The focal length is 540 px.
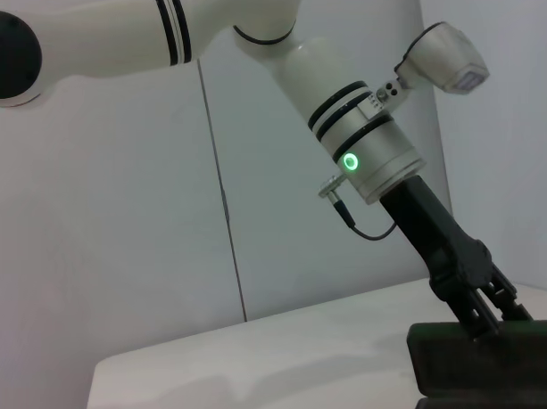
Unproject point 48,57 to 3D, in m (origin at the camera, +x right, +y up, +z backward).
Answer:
(-0.154, 0.101, -0.375)

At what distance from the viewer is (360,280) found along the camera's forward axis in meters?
0.91

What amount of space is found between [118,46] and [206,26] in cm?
7.2

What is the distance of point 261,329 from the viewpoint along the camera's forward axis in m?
0.80

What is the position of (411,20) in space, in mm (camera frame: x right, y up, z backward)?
(222, 297, -874)

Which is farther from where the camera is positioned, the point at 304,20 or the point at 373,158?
the point at 304,20

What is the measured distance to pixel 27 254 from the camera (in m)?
0.76

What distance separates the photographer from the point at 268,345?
73.4cm

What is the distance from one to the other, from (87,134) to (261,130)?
0.25m

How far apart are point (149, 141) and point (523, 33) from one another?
51.4cm

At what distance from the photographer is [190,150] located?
2.594 ft

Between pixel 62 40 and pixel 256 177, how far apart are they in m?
0.47

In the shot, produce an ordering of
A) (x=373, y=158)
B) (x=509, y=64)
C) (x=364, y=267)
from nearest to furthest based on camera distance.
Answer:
(x=373, y=158) → (x=509, y=64) → (x=364, y=267)

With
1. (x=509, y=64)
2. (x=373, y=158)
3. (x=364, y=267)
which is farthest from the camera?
(x=364, y=267)

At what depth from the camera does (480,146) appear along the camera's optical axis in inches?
31.94

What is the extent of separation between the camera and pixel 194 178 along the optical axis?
799 mm

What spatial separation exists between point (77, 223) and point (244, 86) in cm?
31.0

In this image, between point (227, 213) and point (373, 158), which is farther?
point (227, 213)

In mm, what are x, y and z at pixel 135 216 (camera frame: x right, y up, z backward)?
(-200, -17, -786)

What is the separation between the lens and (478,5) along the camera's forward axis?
0.75m

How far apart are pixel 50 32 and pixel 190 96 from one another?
409mm

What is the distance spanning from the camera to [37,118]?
2.392ft
